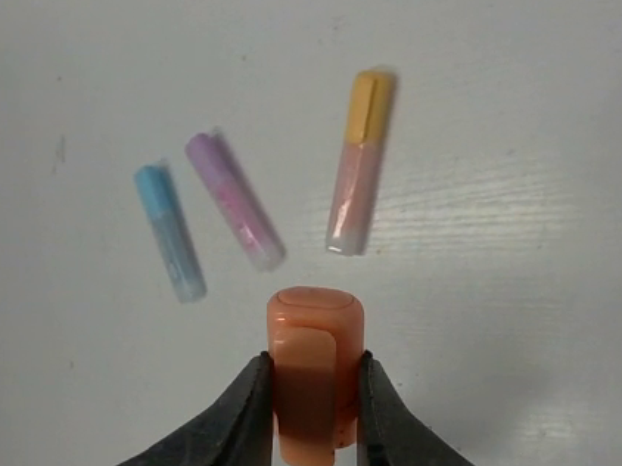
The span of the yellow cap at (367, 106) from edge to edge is 25 millimeters.
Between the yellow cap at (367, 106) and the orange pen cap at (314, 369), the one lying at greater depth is the yellow cap.
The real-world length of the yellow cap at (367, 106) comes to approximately 45 millimeters.
